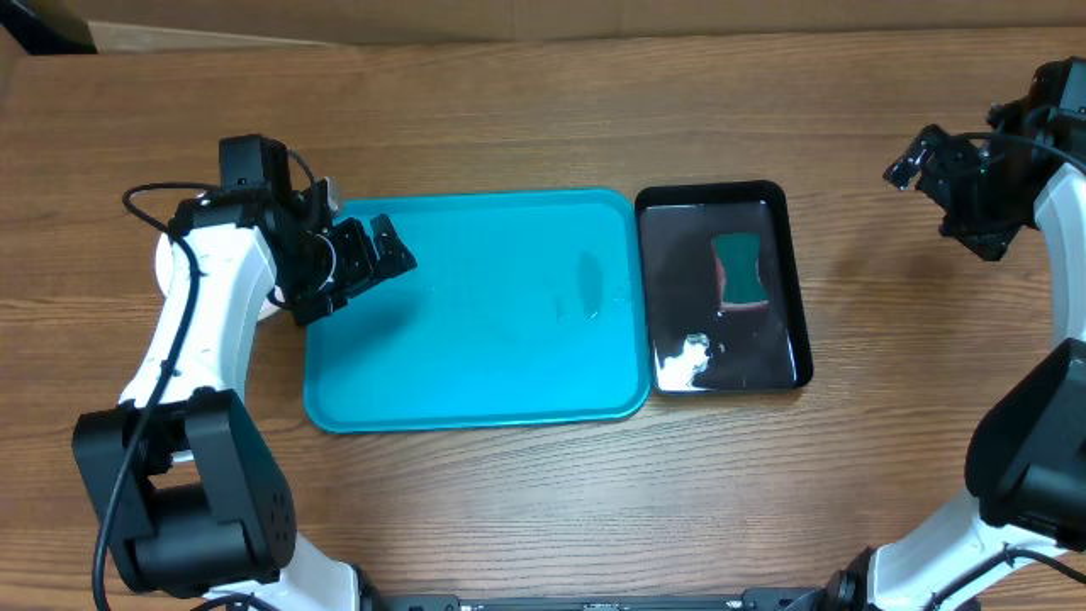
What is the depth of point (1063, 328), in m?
0.51
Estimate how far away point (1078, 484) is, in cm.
46.9
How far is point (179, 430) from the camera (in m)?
0.47
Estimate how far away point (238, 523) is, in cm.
46.0
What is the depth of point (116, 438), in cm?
43.7
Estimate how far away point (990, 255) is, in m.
0.77
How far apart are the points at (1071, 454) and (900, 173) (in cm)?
37.8
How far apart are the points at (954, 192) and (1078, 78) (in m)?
0.14
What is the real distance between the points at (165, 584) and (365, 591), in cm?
26.6
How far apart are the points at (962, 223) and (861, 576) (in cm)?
34.8
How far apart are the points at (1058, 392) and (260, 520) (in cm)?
47.0
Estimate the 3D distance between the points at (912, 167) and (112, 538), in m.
0.74
